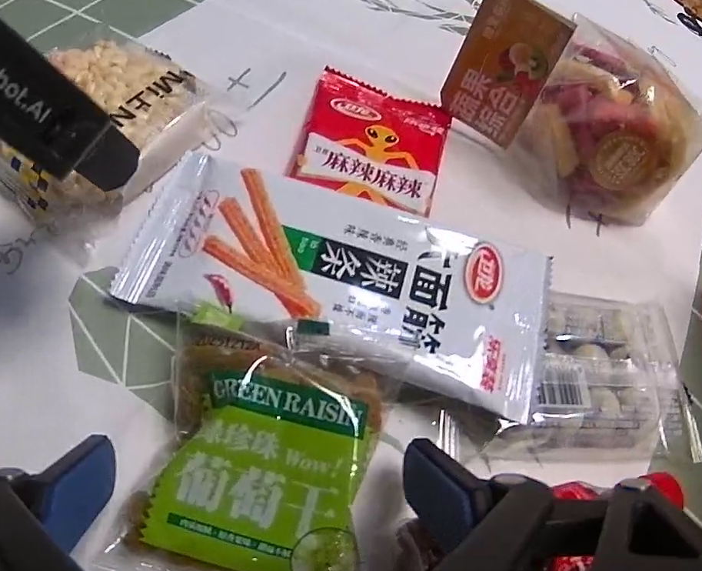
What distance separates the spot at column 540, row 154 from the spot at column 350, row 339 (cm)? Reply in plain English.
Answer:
From the spot at column 540, row 154 to the spot at column 350, row 339 it is 13.6 centimetres.
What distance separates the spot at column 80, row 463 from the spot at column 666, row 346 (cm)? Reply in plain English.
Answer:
From the spot at column 80, row 463 to the spot at column 666, row 346 it is 21.7 centimetres.
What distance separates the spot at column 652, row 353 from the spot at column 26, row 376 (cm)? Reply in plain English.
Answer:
From the spot at column 652, row 353 to the spot at column 26, row 376 it is 22.3 centimetres.
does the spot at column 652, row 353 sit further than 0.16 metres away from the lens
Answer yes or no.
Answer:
yes
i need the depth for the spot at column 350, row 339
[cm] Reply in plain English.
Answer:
From the viewpoint of this photo, the spot at column 350, row 339 is 16.9 centimetres away.
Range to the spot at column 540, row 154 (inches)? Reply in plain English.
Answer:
Measured from the camera, the spot at column 540, row 154 is 9.6 inches away.
